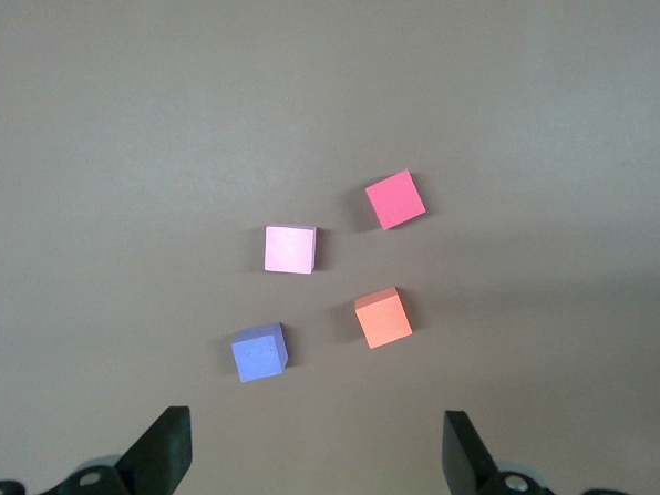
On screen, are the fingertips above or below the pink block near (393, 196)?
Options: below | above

below

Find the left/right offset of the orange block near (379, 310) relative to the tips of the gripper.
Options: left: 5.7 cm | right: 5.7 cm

right: 5.7 cm

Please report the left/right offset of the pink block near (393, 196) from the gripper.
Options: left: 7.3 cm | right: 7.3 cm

right: 7.3 cm

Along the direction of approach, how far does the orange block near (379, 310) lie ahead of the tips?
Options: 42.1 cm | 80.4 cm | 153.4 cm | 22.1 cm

42.1 cm

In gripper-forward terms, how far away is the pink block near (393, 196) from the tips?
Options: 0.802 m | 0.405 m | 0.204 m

0.405 m

